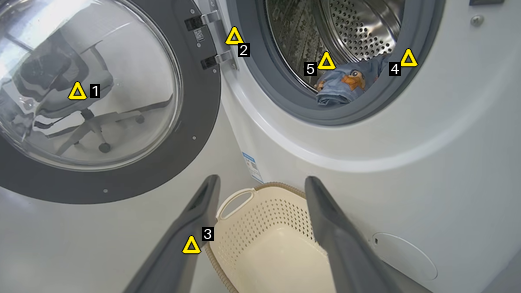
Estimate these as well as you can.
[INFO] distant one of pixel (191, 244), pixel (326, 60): Pixel (326, 60)
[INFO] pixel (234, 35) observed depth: 15.9 in
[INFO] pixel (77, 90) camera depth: 13.7 in
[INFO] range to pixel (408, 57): 8.2 in
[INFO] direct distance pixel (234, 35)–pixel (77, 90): 11.4 in
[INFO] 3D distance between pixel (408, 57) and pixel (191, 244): 9.8 in
